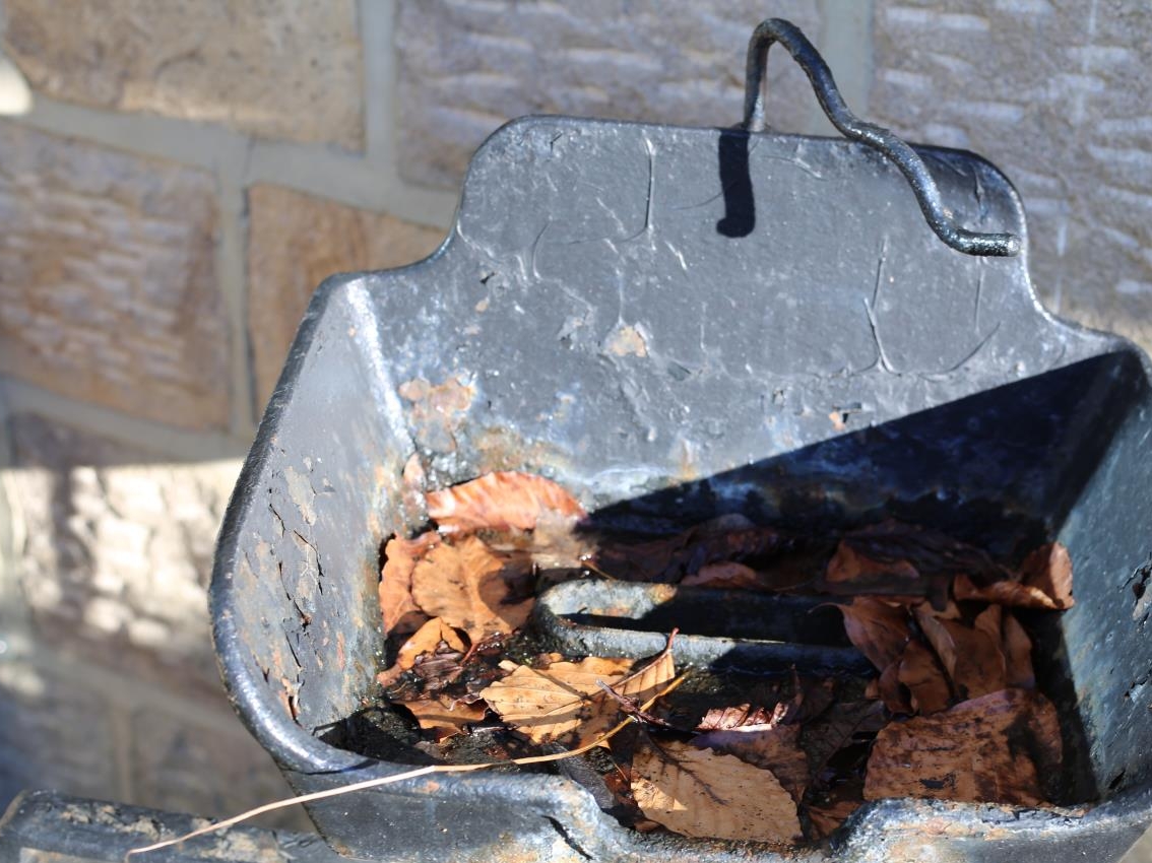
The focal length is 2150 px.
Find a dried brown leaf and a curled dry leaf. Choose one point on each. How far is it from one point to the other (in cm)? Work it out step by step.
Dried brown leaf: pixel (573, 695), depth ≈ 67.5 cm
Curled dry leaf: pixel (969, 752), depth ≈ 66.3 cm
Gap across the image ≈ 12.3 cm
Depth gap = 67.5 − 66.3 = 1.2 cm
Straight-line distance = √(gap across the image² + depth gap²) = √(12.3² + 1.2²) = 12.4 cm
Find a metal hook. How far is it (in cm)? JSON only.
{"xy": [859, 134], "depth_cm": 67.5}
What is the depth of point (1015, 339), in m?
0.721
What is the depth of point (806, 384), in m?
0.746
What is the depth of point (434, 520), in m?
0.752
